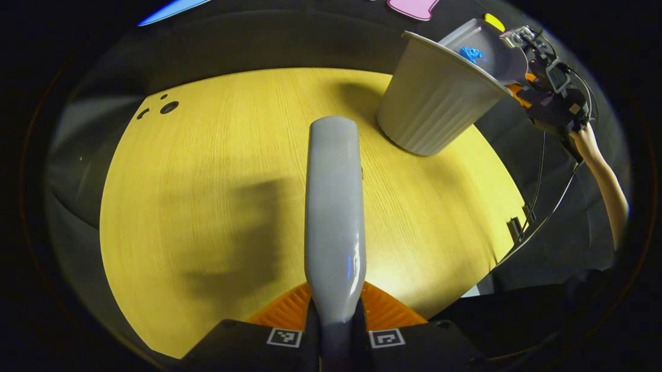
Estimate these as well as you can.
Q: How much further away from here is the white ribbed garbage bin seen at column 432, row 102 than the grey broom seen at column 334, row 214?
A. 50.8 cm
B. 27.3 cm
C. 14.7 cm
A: C
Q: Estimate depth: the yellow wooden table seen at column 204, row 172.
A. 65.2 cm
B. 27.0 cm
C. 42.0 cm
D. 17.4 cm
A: B
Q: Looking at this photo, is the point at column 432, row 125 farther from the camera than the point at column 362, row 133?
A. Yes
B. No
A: B
